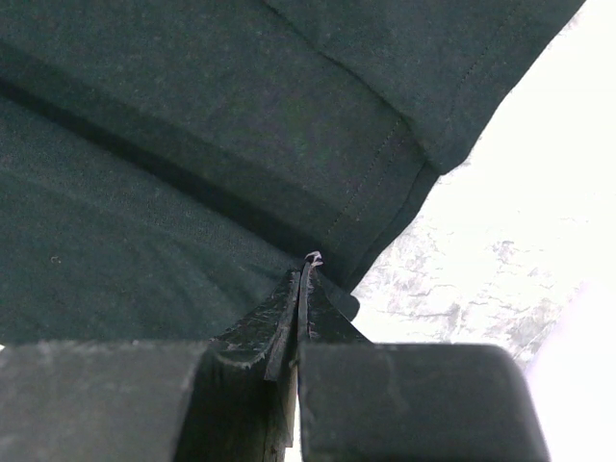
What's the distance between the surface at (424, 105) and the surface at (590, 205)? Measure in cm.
11.3 cm.
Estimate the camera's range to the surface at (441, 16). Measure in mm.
148 mm.
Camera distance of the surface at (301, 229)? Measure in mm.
178 mm.
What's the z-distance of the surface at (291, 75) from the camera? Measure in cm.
15.9 cm.
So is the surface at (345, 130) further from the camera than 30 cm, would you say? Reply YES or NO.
NO.
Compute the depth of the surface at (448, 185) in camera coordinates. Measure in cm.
18.3 cm.
